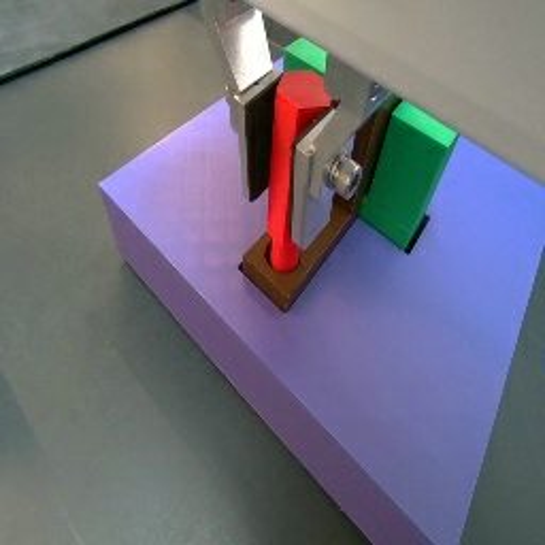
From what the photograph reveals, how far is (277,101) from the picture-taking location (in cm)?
13.0

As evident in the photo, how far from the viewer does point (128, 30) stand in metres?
0.419

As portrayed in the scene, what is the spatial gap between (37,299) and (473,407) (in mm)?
266

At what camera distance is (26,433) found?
18.4 cm

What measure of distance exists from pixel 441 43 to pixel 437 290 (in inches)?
5.77

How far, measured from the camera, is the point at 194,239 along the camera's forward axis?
0.190 m

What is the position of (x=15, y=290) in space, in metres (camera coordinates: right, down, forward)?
(-0.174, 0.010, 0.228)

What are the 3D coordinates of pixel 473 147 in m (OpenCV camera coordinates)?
(0.161, -0.072, 0.256)

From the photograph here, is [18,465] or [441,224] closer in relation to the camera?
[18,465]

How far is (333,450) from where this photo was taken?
0.149m

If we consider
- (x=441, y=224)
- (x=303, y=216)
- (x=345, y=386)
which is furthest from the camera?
(x=441, y=224)

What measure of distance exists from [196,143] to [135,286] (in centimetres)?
8.8

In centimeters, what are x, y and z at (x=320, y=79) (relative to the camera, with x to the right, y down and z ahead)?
(2.2, -6.0, 13.6)

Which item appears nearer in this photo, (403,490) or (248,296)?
(403,490)

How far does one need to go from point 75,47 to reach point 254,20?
0.359 m

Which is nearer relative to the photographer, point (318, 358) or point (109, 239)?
point (318, 358)

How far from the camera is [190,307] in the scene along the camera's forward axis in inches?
7.52

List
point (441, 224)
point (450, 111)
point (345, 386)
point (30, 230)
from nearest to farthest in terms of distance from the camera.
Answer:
1. point (450, 111)
2. point (345, 386)
3. point (441, 224)
4. point (30, 230)

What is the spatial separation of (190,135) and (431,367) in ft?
0.620

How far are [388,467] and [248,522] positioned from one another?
0.258 feet

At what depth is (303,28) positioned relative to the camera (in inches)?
3.17

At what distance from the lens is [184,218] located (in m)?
0.198

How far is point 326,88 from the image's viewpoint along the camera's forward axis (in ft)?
0.356
